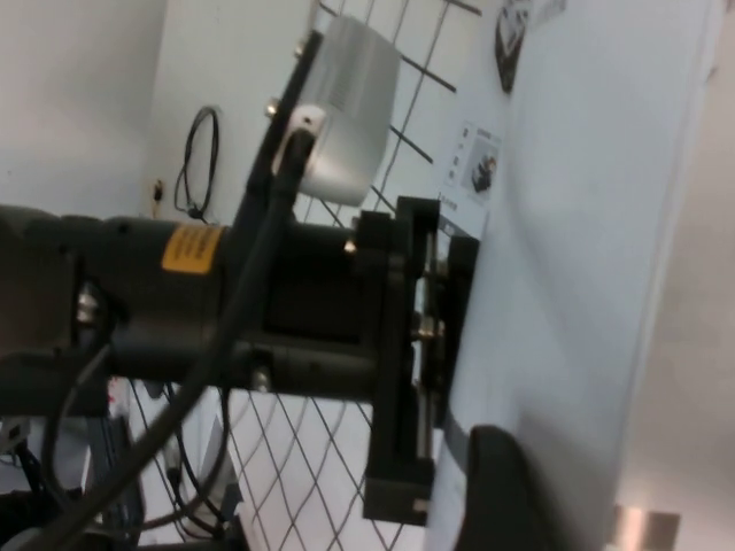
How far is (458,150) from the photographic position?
373 millimetres

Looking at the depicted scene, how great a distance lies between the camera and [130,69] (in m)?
1.15

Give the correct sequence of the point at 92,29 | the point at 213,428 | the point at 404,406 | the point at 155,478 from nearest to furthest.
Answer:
the point at 404,406
the point at 213,428
the point at 155,478
the point at 92,29

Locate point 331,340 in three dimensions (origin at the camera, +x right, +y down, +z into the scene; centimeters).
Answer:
(-1.1, 1.6, 21.9)

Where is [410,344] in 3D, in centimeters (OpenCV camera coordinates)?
(1.4, 1.7, 21.5)

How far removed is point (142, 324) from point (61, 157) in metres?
1.08

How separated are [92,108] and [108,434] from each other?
1.762ft

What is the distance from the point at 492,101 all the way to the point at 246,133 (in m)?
0.38

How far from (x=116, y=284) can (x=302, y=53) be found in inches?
3.84

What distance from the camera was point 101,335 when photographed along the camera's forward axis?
0.23 m

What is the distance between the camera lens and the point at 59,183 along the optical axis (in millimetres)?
1207

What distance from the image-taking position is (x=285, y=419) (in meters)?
0.53

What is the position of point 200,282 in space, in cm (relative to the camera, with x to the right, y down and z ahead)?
(-5.4, -0.3, 22.9)

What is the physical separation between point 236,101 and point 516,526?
2.235ft

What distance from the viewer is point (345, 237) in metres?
0.24

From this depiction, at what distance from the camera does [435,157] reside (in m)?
0.39

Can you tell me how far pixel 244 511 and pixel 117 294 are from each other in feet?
1.34

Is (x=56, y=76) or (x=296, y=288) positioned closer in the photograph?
(x=296, y=288)

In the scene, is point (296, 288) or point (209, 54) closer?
point (296, 288)

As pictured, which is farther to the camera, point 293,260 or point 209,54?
point 209,54

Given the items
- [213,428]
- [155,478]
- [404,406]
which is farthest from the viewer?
[155,478]

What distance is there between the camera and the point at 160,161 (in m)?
0.97

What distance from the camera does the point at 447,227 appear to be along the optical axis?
1.240 feet
